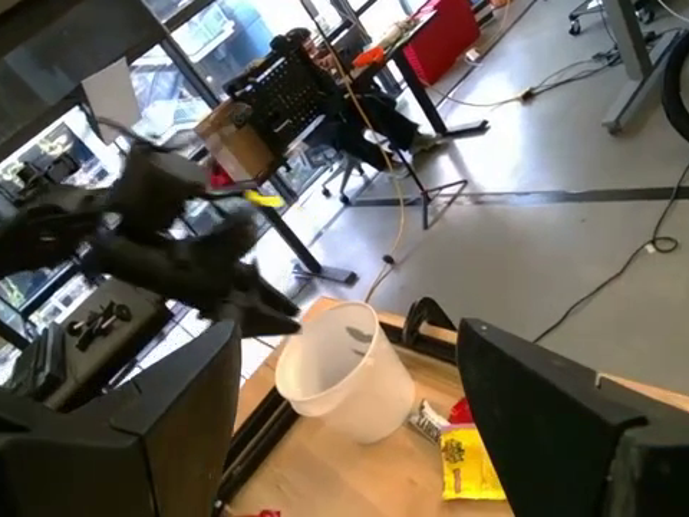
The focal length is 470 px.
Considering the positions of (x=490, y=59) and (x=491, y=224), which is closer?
(x=491, y=224)

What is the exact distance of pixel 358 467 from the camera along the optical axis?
0.544m

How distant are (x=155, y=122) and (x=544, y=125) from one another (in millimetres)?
2590

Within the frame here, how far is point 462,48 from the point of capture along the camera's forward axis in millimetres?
4255

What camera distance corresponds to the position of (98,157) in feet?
10.503

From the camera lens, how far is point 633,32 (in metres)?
2.276

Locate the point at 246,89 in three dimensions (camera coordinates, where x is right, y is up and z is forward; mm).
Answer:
(-461, 786, 2142)

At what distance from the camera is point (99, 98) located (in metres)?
2.784

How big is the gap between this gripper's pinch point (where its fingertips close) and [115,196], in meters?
0.361

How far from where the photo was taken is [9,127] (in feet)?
9.484

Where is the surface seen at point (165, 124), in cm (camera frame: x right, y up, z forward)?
(-132.2, 99.1, 334.7)

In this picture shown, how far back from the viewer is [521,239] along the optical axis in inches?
82.01

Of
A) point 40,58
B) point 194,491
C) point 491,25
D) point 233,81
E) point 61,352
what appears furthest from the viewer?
point 491,25

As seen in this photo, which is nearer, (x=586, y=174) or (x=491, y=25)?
(x=586, y=174)

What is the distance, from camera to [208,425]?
80 mm

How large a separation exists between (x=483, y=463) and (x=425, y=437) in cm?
8.1

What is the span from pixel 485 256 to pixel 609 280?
1.845 feet

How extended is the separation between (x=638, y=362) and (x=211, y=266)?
138.1cm

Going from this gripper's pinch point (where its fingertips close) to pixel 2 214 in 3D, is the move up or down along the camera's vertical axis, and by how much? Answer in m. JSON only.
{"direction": "up", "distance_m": 0.105}

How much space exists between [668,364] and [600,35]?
2.544m

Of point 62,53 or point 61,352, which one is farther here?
point 62,53

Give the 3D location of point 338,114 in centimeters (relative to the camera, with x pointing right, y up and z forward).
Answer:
(-3.8, 75.5, 244.2)

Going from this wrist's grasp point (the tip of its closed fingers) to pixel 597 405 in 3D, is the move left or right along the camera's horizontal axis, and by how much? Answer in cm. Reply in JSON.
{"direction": "right", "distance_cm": 3.3}

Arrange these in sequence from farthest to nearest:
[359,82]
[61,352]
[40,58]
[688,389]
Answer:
1. [40,58]
2. [359,82]
3. [688,389]
4. [61,352]

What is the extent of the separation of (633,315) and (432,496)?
4.311 feet

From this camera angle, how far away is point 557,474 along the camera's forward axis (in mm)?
73

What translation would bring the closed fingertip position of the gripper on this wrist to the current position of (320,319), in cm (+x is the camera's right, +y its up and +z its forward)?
(-3.5, -6.2, 50.4)
